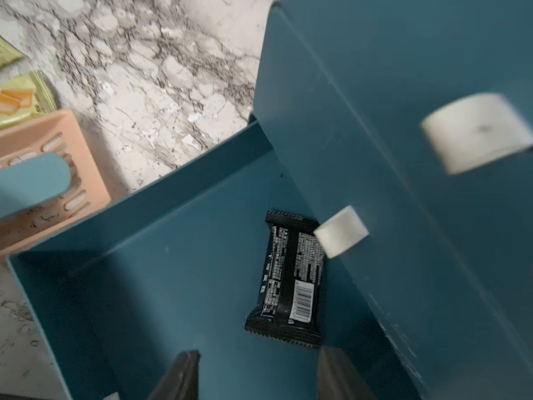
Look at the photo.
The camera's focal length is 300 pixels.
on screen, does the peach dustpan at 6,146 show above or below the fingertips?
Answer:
Above.
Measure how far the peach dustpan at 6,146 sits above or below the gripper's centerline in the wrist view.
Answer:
2.0 cm up.
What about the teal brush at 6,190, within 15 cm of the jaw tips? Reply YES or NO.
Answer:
NO.
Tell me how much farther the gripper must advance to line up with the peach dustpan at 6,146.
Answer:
~15.9 cm.
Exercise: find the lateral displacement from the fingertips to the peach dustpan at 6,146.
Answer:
19.2 cm to the left.
